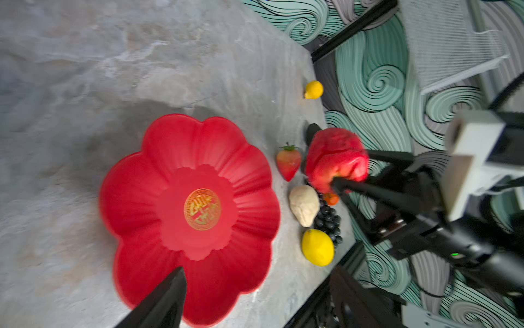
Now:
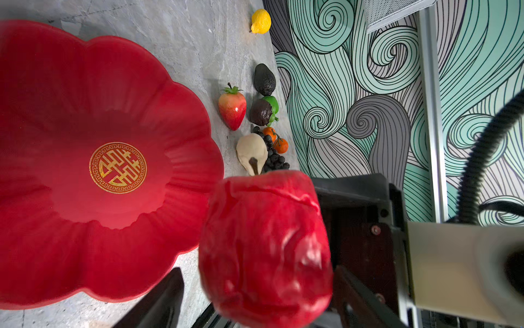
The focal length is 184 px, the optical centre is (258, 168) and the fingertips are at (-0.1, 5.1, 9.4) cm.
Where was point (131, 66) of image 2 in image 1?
[222, 135]
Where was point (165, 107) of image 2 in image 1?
[239, 162]
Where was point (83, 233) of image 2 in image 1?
[174, 260]
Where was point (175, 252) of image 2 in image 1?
[237, 291]
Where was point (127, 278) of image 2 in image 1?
[200, 306]
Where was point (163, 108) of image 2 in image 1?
[238, 164]
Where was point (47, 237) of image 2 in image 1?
[155, 259]
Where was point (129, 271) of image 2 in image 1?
[202, 301]
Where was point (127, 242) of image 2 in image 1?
[201, 274]
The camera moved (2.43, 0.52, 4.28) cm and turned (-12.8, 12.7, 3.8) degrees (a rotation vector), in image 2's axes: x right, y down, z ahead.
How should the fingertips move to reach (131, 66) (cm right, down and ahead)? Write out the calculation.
Match in image 1: (222, 135)
Lens distortion: small
Without the rotation = (222, 135) rotated by (12.8, -12.7, -3.8) degrees = (168, 90)
Shift in x = 168 - 131 = 37 px
Pixels from centre = 168 - 258 = -90 px
Depth = (focal length * move right - pixels from centre * move ahead) / shift = (184 * 2.43 - (-90) * 4.28) / 37 = (447.12 - (-385.2)) / 37 = 832.32 / 37 = 22.5 cm
Right of the camera ≈ -15.6 cm
Down from the camera ≈ -11.8 cm
From the fingertips = (right, down, depth) - fingertips = (-15.6, -11.8, 22.5) - (-0.1, 5.1, 9.4) = (-15.5, -16.9, 13.1) cm
Would closing now pinch that exact spot? no
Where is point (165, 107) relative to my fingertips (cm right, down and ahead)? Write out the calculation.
Match in image 1: (239, 162)
Lens distortion: small
Without the rotation = (239, 162) rotated by (12.8, -12.7, -3.8) degrees = (193, 121)
Shift in x = 193 - 165 = 28 px
Pixels from centre = 193 - 258 = -65 px
Depth = (focal length * move right - pixels from centre * move ahead) / shift = (184 * 2.43 - (-65) * 4.28) / 28 = (447.12 - (-278.2)) / 28 = 725.32 / 28 = 25.9 cm
Right of the camera ≈ -13.1 cm
Down from the camera ≈ -8.1 cm
From the fingertips = (right, down, depth) - fingertips = (-13.1, -8.1, 25.9) - (-0.1, 5.1, 9.4) = (-13.0, -13.2, 16.5) cm
Would closing now pinch that exact spot? no
